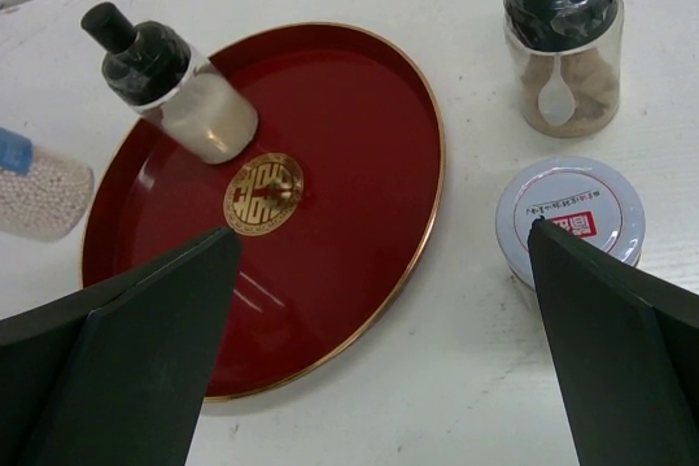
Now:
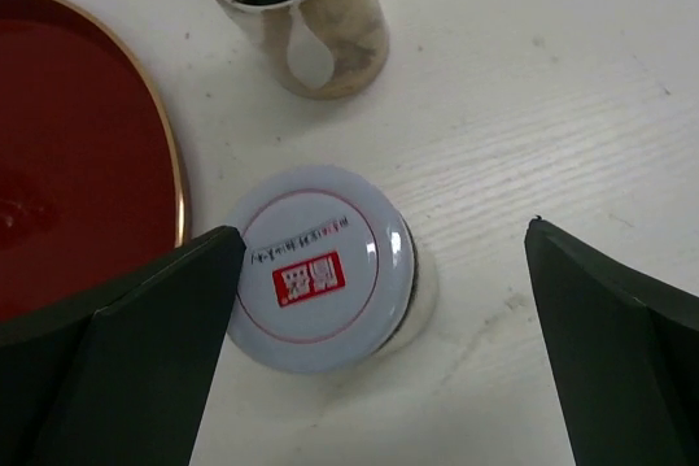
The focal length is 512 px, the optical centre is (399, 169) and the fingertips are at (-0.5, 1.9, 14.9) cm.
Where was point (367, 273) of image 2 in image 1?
[613, 228]
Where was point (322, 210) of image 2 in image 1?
[580, 184]
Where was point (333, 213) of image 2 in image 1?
[589, 187]
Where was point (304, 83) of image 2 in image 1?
[546, 120]
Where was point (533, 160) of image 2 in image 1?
out of view
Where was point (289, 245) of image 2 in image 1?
[555, 205]
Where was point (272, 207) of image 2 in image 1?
[542, 179]
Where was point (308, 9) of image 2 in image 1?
[564, 66]
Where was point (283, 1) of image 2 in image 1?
[558, 51]
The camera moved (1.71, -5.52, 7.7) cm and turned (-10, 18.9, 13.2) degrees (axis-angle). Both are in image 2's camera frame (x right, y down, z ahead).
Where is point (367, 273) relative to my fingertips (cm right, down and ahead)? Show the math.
In image 1: (613, 228)
Lens distortion: small
With the camera's turn undone = (613, 228) rotated by (10, -18.9, -13.2) degrees = (431, 109)
Disparity in y = 109 − 273 = -164 px
Pixels from centre = 109 − 169 = -60 px
Depth = (focal length × move down − pixels from centre × move ahead) ÷ disparity = (512 × (-5.52) − (-60) × 7.7) ÷ (-164) = (-2826.24 − (-462)) ÷ (-164) = -2364.24 ÷ (-164) = 14.4 cm
Right of the camera = (x − centre x) × depth ÷ focal length = (367 − 399) × 14.4 ÷ 512 = -0.9 cm
Down from the camera = (y − centre y) × depth ÷ focal length = (273 − 169) × 14.4 ÷ 512 = 2.9 cm
From the fingertips = (right, down, depth) − fingertips = (-0.9, 2.9, 14.4) − (-0.5, 1.9, 14.9) = (-0.4, 1.0, -0.5) cm
Between the fingers? yes
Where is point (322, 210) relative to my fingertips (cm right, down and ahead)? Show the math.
In image 1: (580, 184)
Lens distortion: small
With the camera's turn undone = (580, 184) rotated by (10, -18.9, -13.2) degrees = (395, 75)
Disparity in y = 75 − 210 = -135 px
Pixels from centre = 75 − 169 = -94 px
Depth = (focal length × move down − pixels from centre × move ahead) ÷ disparity = (512 × (-5.52) − (-94) × 7.7) ÷ (-135) = (-2826.24 − (-723.8)) ÷ (-135) = -2102.44 ÷ (-135) = 15.6 cm
Right of the camera = (x − centre x) × depth ÷ focal length = (322 − 399) × 15.6 ÷ 512 = -2.3 cm
Down from the camera = (y − centre y) × depth ÷ focal length = (210 − 169) × 15.6 ÷ 512 = 1.2 cm
From the fingertips = (right, down, depth) − fingertips = (-2.3, 1.2, 15.6) − (-0.5, 1.9, 14.9) = (-1.8, -0.7, 0.7) cm
Between the fingers? maybe
